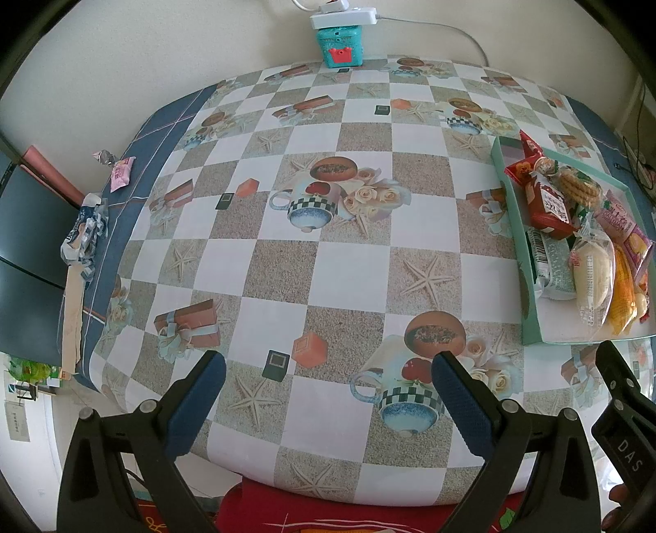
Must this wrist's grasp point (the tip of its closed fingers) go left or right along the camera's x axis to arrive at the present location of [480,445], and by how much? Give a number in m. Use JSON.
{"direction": "right", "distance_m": 0.051}

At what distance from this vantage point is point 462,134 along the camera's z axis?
9.67 inches

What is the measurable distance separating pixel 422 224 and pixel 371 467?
21.5 centimetres

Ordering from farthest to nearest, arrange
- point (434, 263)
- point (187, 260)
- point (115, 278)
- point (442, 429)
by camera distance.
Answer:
point (115, 278)
point (187, 260)
point (434, 263)
point (442, 429)

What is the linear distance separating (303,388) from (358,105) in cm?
35.9

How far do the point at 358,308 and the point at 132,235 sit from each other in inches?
14.14

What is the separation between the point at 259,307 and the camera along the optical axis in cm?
22.2

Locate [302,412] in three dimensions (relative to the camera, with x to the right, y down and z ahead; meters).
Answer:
(-0.019, 0.105, 0.182)

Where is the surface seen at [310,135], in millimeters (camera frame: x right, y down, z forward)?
(-21, -189, 286)

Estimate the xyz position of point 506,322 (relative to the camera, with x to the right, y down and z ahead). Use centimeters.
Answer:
(15.6, 3.6, 17.5)

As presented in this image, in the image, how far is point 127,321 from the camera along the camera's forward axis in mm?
252

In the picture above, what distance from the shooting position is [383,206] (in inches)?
9.10

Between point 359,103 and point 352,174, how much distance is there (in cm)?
14.8

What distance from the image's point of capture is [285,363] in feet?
0.654

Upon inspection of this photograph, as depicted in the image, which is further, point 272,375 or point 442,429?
point 272,375

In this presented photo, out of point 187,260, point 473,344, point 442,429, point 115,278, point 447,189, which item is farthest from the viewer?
point 115,278

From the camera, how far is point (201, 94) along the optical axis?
0.431m

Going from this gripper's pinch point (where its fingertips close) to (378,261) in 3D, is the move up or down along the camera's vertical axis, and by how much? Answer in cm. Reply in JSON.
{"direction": "up", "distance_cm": 5.2}

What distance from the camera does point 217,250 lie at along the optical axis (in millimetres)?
254

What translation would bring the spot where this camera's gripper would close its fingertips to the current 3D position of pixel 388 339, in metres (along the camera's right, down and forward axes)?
(0.049, 0.011, 0.062)

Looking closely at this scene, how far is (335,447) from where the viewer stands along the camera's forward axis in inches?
6.53

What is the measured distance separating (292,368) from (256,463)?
0.314 feet

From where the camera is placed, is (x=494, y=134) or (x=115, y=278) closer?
(x=494, y=134)

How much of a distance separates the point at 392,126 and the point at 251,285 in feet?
0.833

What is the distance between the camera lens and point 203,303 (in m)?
0.236

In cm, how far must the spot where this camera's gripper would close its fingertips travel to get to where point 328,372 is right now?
7.1
